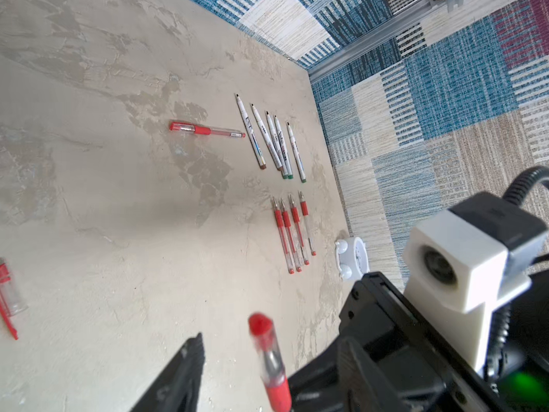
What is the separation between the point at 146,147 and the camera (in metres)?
0.307

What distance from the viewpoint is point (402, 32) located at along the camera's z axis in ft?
2.222

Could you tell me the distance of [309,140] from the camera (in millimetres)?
677

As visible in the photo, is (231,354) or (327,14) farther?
(327,14)

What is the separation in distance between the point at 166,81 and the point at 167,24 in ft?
0.316

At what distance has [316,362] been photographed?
14.1 cm

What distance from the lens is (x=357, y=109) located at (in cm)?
76.6

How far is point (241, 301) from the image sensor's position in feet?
1.223

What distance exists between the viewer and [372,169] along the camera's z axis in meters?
0.763

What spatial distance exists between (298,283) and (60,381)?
1.184 ft

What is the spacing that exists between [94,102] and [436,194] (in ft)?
2.416

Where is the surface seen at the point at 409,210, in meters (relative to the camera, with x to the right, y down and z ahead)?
(0.371, 0.012, 0.721)

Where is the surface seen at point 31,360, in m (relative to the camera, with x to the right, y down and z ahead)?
(-0.182, 0.108, 0.195)

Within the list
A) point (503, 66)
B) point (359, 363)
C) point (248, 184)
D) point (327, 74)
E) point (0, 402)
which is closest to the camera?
point (359, 363)

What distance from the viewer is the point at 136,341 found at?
0.253m

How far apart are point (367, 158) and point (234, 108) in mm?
460

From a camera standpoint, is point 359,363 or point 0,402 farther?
point 0,402

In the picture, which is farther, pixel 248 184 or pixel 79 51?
pixel 248 184

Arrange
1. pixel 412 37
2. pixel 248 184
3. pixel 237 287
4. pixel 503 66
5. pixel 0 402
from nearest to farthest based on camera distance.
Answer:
1. pixel 0 402
2. pixel 237 287
3. pixel 248 184
4. pixel 503 66
5. pixel 412 37

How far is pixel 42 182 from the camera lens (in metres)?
0.223

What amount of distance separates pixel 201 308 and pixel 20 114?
249mm

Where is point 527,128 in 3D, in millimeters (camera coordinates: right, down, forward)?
(548, -157, 566)

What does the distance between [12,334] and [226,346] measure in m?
0.210
